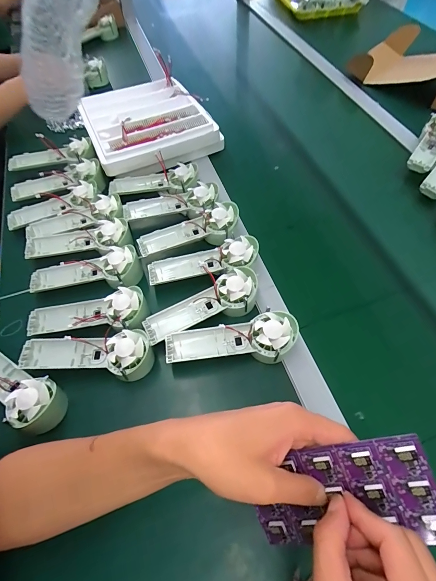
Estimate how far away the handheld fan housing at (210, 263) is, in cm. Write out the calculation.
Edge pixels: (148, 276), (258, 247)
True span ≈ 18.4 cm
Span in pixels = √((258 − 148)² + (276 − 247)²) = 114 px
Focal length ≈ 320 px
Depth = focal length × true span / span in pixels = 320 × 18.4 / 114 = 51.6 cm
